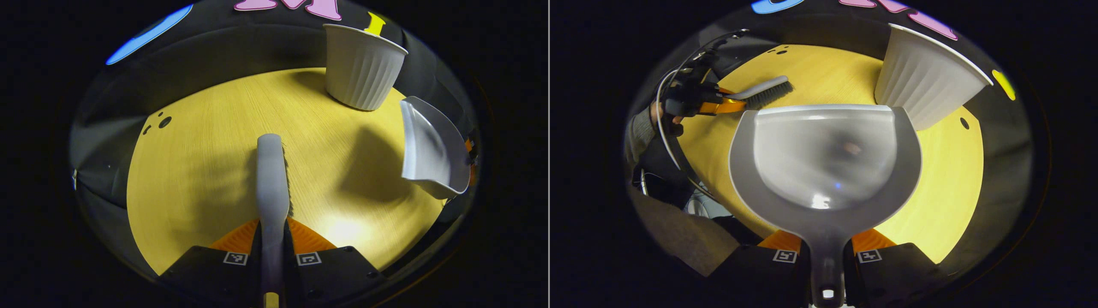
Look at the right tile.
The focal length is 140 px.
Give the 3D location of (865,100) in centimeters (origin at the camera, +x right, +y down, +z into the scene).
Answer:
(10.6, -16.9, 31.5)

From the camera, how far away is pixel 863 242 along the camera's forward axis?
8.2 centimetres

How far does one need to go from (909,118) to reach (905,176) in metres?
0.09

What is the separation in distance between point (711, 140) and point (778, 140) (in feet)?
0.99

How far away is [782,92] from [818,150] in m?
0.23

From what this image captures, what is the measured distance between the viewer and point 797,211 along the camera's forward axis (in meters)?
0.14

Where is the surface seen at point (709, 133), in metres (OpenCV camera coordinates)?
(-0.358, -0.082, 0.304)

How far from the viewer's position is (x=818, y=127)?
0.568ft

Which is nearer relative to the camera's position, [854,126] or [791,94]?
[854,126]

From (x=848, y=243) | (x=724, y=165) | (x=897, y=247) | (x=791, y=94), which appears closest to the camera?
(x=897, y=247)

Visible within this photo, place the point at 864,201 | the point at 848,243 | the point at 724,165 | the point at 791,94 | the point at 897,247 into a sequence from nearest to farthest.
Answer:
the point at 897,247 < the point at 848,243 < the point at 864,201 < the point at 724,165 < the point at 791,94

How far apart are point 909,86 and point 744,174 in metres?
0.29

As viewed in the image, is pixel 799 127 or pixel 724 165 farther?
pixel 724 165

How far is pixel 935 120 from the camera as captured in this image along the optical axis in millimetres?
208

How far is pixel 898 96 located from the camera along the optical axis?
0.716 feet

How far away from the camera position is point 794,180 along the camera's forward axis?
159 mm

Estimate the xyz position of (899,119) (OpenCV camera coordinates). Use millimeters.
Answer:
(102, -58, 161)

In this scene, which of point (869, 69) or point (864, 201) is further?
point (869, 69)

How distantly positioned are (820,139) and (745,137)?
0.324 feet

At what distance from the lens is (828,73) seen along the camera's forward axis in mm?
358

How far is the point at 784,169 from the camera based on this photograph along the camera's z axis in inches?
6.38

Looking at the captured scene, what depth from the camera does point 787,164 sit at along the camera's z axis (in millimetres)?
164

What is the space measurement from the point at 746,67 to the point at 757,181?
646 mm
